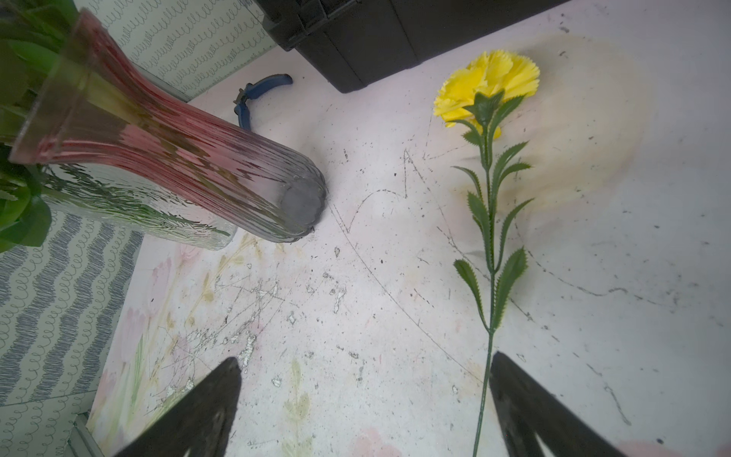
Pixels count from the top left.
Prompt: Tell me how far into the scene the spot at x=564, y=277 sits, measured from the camera. Round it.
Response: 17 centimetres

Prompt: Now find how far the spot at x=564, y=277 is from the spot at x=635, y=179. Round it.
Response: 7 centimetres

Prompt: Compared with the spot at x=492, y=323, is the spot at x=182, y=23 closer to the camera? Return a boolean.
Response: False

Prompt: Tell me how far into the scene the spot at x=416, y=394 sits, measured from the camera. Round it.
Response: 20 centimetres

Prompt: depth from camera for the spot at x=635, y=179
Round it.
Response: 16 centimetres

Prompt: Work out whether the spot at x=631, y=388 or the spot at x=352, y=50 is the more distant one.
Response: The spot at x=352, y=50

Prompt: I'd like to know the distance between the spot at x=492, y=323 and the spot at x=352, y=50. Round it.
Response: 27 centimetres

